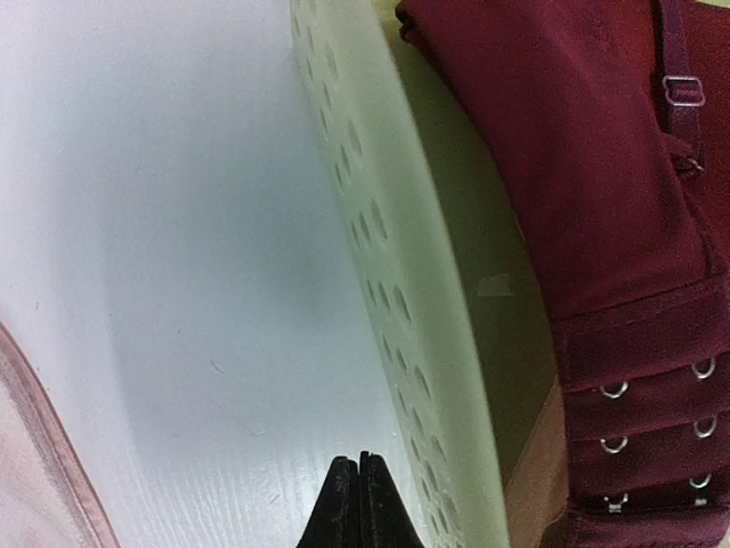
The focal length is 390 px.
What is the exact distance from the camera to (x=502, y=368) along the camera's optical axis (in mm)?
123

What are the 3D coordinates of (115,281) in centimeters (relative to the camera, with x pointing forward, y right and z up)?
(10.5, -7.4, -0.2)

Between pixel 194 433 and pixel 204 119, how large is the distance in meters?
0.098

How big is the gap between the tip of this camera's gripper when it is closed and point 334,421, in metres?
0.026

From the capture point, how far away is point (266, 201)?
0.113m

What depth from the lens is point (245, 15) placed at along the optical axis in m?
0.110

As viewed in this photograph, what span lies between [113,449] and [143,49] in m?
0.135

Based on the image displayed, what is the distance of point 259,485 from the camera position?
0.374 feet

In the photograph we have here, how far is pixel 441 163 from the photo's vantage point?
123 millimetres

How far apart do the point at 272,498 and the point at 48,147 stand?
0.461 feet

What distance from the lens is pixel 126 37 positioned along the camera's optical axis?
10.3cm

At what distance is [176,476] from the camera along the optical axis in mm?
109

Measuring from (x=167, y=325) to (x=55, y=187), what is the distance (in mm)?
61

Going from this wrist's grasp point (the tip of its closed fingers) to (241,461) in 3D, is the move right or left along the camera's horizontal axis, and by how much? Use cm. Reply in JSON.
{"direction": "left", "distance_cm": 3.8}

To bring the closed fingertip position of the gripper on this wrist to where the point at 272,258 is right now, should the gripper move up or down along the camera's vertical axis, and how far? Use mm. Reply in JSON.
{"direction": "up", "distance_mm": 56}

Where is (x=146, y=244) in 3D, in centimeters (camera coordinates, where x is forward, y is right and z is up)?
(10.7, -6.4, 0.9)

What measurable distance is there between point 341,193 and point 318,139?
0.018m

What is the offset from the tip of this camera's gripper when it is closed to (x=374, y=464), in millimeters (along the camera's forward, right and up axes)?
(-8, 4, 6)

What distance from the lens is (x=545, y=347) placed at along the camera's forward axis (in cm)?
12.6

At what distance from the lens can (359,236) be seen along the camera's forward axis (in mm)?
113

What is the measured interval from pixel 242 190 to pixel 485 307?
3.32 inches

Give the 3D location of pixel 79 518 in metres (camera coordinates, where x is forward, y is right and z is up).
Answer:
(0.101, -0.104, -0.091)
